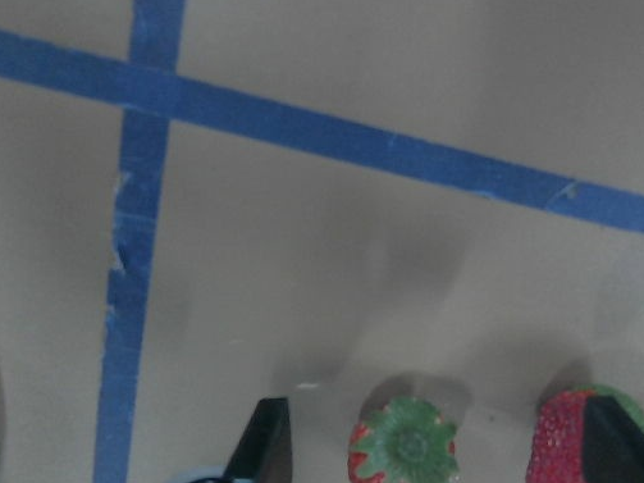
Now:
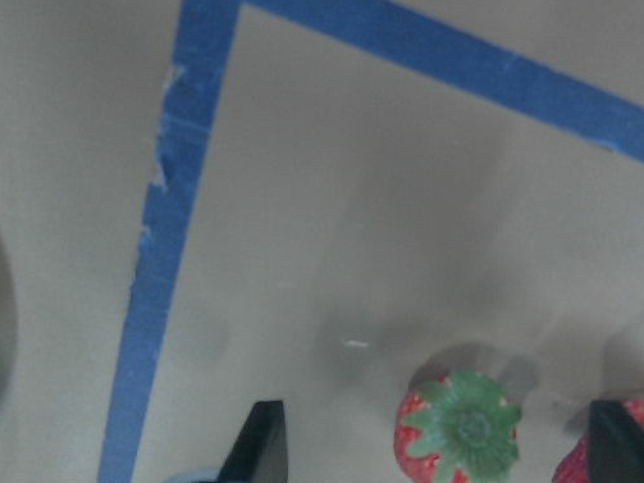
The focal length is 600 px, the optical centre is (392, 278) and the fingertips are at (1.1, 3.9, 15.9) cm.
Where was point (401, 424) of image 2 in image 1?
[351, 451]
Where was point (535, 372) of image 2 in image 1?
[468, 390]
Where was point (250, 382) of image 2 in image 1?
[216, 432]
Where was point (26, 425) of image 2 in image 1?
out of view
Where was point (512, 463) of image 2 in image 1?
[450, 473]
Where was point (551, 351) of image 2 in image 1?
[477, 371]
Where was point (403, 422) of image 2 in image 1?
[352, 449]
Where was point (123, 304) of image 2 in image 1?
[97, 375]
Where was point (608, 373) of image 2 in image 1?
[531, 383]
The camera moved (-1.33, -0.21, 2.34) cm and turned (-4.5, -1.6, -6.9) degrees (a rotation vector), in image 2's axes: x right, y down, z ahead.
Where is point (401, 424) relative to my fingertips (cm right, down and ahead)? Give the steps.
Same point in image 1: (351, 451)
Lens distortion: small
Corrected for the turn = (351, 451) rotated by (4.5, 1.6, 6.9) degrees = (351, 396)
Shift in x = 351 - 401 = -50 px
Pixels from centre = 351 - 392 = -41 px
Depth = (focal length · move right - pixels from centre · move ahead) / shift = (600 · (-1.33) - (-41) · 2.34) / (-50) = (-798 - (-95.94)) / (-50) = -702.06 / (-50) = 14.0 cm
Right of the camera = (x - centre x) · depth / focal length = (401 - 392) · 14.0 / 600 = 0.2 cm
Down from the camera = (y - centre y) · depth / focal length = (424 - 278) · 14.0 / 600 = 3.4 cm
Offset = (right, down, depth) - fingertips = (0.2, 3.4, 14.0) - (1.1, 3.9, 15.9) = (-0.9, -0.5, -1.9) cm
Between the fingers? yes
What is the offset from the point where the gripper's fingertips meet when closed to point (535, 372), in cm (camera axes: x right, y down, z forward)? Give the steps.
Same point in image 1: (468, 390)
Lens distortion: small
Corrected for the turn = (468, 390) rotated by (4.5, 1.6, 6.9) degrees = (473, 351)
Shift in x = 473 - 535 = -62 px
Pixels from centre = 473 - 392 = 81 px
Depth = (focal length · move right - pixels from centre · move ahead) / shift = (600 · (-1.33) - 81 · 2.34) / (-62) = (-798 - 189.54) / (-62) = -987.54 / (-62) = 15.9 cm
Right of the camera = (x - centre x) · depth / focal length = (535 - 392) · 15.9 / 600 = 3.8 cm
Down from the camera = (y - centre y) · depth / focal length = (372 - 278) · 15.9 / 600 = 2.5 cm
Offset = (right, down, depth) - fingertips = (3.8, 2.5, 15.9) - (1.1, 3.9, 15.9) = (2.7, -1.4, 0.0) cm
Between the fingers? maybe
